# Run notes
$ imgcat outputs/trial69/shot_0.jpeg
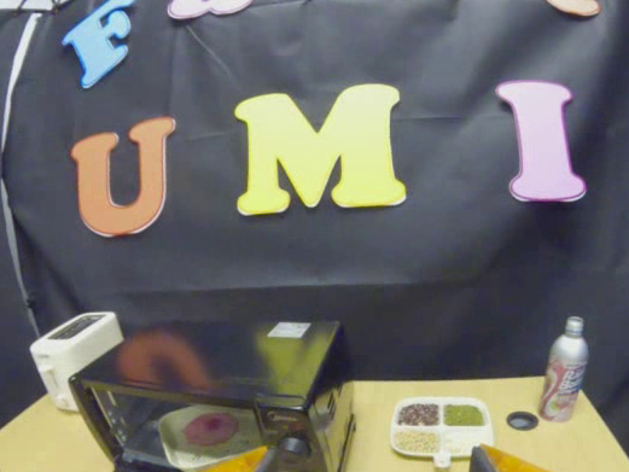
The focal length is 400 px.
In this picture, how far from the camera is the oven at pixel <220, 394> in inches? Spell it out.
fourteen inches

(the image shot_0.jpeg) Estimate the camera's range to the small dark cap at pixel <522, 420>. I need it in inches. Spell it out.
nineteen inches

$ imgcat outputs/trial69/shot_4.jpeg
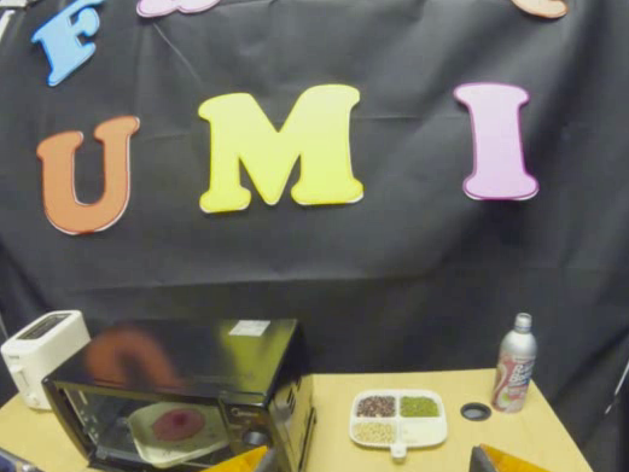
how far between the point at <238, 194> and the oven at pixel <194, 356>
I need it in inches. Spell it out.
seventeen inches

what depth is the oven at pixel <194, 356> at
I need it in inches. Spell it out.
eighteen inches

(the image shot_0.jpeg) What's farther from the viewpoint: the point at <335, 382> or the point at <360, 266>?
the point at <360, 266>

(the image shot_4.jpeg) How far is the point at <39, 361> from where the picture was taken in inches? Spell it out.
twenty-three inches

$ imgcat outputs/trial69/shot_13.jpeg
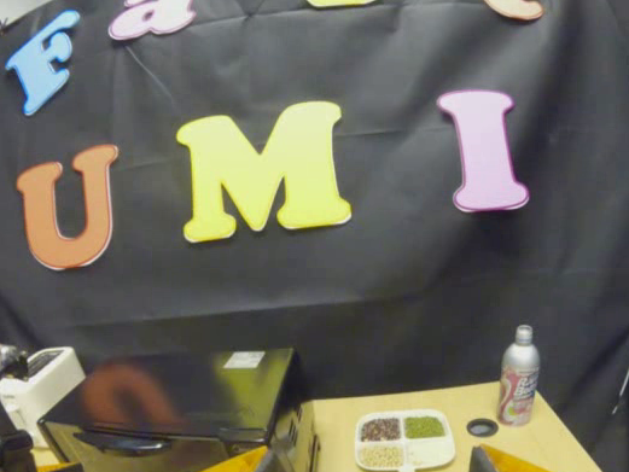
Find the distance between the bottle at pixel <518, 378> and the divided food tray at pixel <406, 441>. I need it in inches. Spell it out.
eight inches

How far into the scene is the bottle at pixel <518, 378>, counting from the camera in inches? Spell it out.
twenty inches

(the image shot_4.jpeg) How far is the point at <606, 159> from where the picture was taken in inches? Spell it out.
twenty-six inches

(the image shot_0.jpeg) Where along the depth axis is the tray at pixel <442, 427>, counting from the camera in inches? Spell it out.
nineteen inches

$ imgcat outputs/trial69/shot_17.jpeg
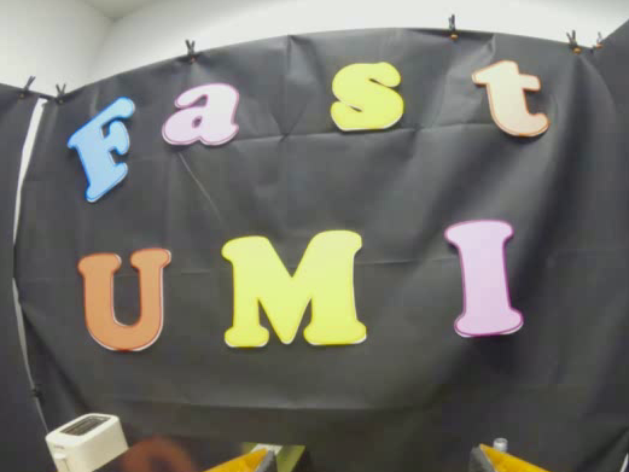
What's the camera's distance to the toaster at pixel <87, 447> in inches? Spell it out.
twenty-five inches

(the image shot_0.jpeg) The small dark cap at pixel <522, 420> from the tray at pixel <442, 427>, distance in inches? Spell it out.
six inches

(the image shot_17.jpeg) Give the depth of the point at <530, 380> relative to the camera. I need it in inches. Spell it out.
twenty-eight inches

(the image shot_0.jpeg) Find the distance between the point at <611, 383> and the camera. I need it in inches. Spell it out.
twenty-five inches

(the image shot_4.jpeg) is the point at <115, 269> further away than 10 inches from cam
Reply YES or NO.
YES

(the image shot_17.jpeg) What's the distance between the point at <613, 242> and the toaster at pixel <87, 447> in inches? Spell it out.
fifty-four inches

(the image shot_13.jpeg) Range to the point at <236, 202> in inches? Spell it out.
thirty inches

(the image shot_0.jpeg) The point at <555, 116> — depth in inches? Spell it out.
twenty-five inches

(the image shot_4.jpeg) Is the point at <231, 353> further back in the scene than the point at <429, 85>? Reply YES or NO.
NO

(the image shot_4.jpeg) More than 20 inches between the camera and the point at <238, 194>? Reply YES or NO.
YES

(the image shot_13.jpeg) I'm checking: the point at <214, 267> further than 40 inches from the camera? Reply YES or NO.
NO

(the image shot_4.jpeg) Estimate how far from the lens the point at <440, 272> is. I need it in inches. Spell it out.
twenty-nine inches

